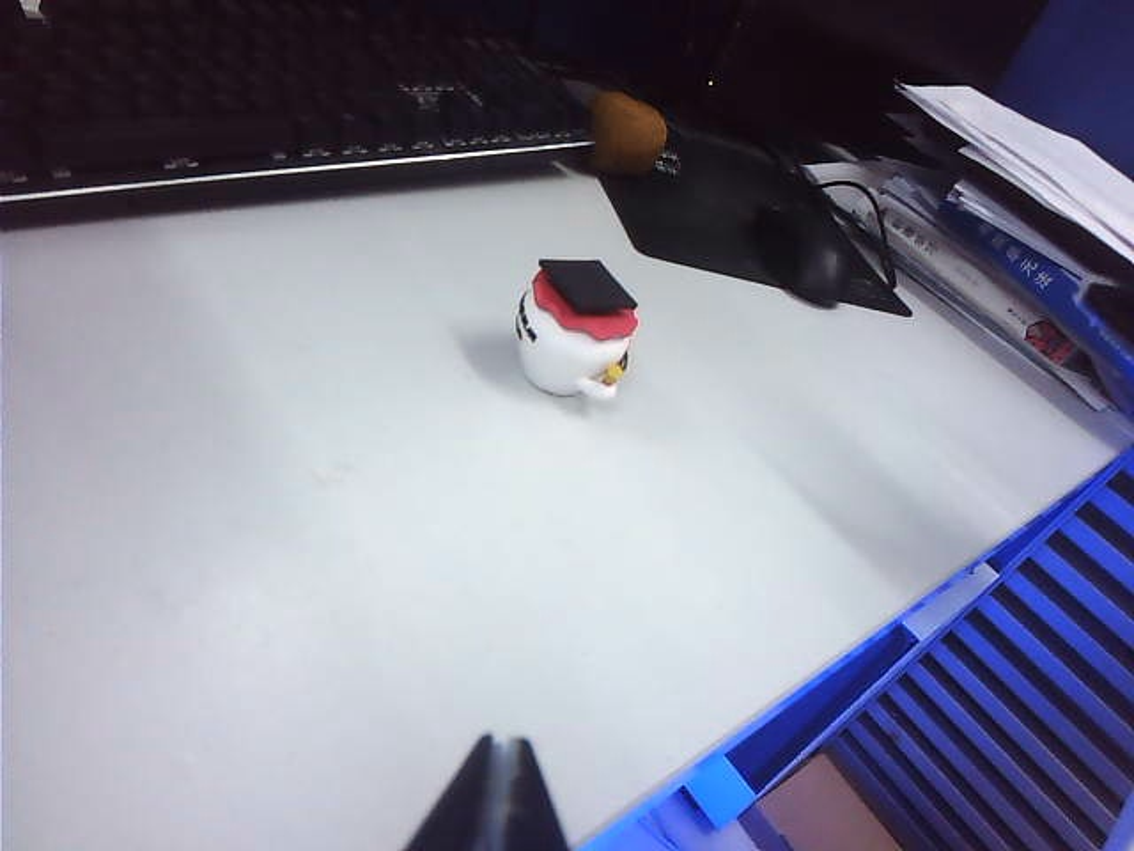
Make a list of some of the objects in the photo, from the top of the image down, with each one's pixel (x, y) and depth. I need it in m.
black monitor: [828, 70]; 0.770 m
black keyboard: [107, 105]; 0.350 m
white paper stack: [1060, 172]; 0.671 m
black mouse pad: [702, 215]; 0.632 m
black computer mouse: [796, 245]; 0.608 m
book: [929, 254]; 0.713 m
book: [1060, 293]; 0.640 m
white figurine: [574, 325]; 0.347 m

